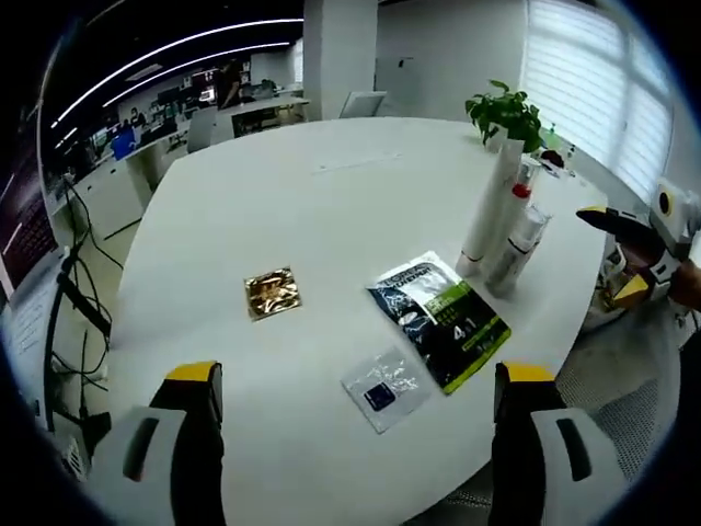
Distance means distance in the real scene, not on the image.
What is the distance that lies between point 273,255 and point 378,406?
0.770 feet

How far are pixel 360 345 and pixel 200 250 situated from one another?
293 millimetres

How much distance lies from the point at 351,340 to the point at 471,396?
14.0cm

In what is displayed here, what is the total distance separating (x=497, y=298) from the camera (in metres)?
0.266

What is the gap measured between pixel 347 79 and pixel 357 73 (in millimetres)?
166

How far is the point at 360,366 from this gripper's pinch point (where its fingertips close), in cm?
9.9

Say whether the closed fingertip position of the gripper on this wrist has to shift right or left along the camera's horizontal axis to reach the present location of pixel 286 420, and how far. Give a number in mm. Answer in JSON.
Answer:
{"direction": "left", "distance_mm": 60}

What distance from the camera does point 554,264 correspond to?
31.5 cm

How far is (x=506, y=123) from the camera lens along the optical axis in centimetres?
65.5

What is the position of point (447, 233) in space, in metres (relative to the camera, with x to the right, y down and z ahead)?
(0.150, -0.046, 0.356)

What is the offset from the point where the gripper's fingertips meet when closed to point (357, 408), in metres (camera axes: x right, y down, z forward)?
(0.004, 0.081, 0.055)

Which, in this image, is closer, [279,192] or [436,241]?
[436,241]

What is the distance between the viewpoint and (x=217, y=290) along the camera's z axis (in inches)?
10.40

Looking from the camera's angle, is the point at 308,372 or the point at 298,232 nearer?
the point at 308,372

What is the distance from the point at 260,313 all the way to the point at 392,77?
12.084 ft

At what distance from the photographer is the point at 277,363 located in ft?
0.678

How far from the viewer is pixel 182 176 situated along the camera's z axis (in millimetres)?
548

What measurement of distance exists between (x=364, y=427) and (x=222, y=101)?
358.8 cm

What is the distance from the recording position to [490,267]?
270 millimetres

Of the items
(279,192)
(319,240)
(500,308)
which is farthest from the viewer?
(279,192)

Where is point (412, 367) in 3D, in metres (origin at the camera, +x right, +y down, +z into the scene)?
(0.056, 0.104, 0.207)

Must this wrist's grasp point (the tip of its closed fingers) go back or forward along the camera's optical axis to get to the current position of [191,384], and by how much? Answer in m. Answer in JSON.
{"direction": "back", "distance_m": 0.055}

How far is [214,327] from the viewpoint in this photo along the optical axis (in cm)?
22.8

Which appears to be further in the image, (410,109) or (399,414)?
(410,109)

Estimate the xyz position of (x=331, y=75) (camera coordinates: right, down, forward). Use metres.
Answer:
(-0.291, -2.216, 2.069)

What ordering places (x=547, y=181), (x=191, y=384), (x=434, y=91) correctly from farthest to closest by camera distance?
1. (x=434, y=91)
2. (x=547, y=181)
3. (x=191, y=384)

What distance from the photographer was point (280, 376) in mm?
197
